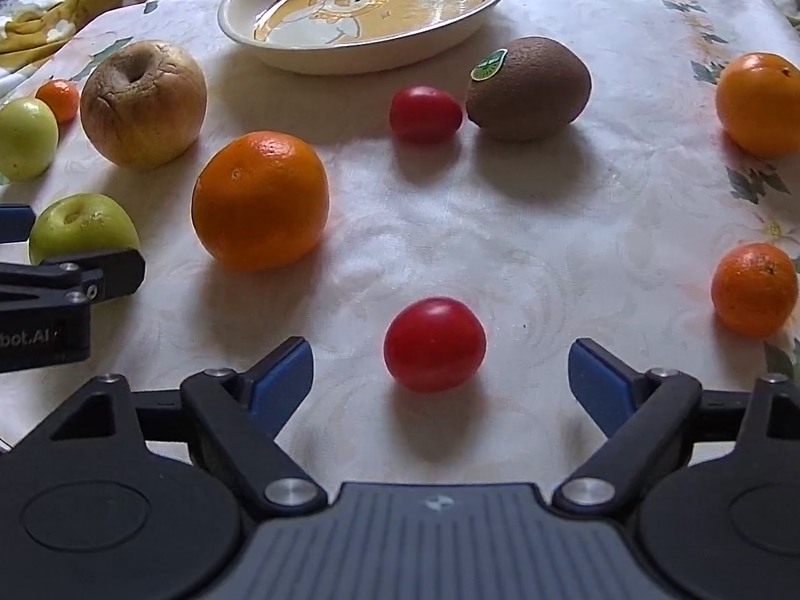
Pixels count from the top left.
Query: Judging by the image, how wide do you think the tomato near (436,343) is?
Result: 3.2cm
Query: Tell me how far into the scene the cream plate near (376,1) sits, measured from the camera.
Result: 33.1cm
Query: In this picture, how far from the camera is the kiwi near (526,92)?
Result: 21.2cm
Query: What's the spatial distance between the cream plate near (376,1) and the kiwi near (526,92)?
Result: 17.6cm
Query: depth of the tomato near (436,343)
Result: 15.1cm
